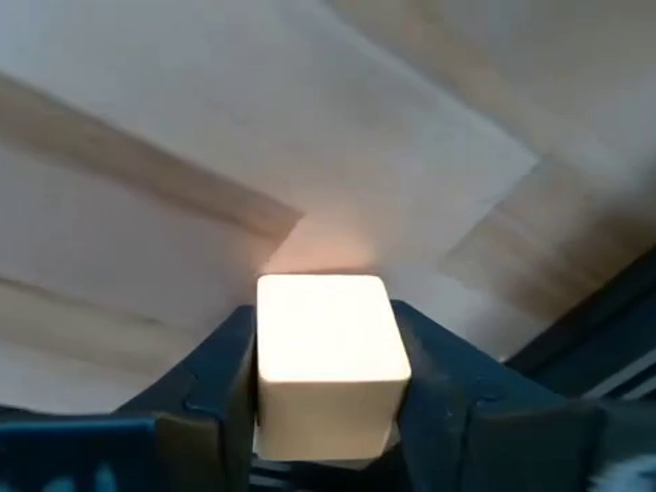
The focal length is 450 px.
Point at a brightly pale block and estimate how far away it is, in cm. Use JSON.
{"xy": [334, 373], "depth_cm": 8.3}
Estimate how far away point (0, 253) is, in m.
0.09
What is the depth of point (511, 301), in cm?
12.1
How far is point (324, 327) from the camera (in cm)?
9.2
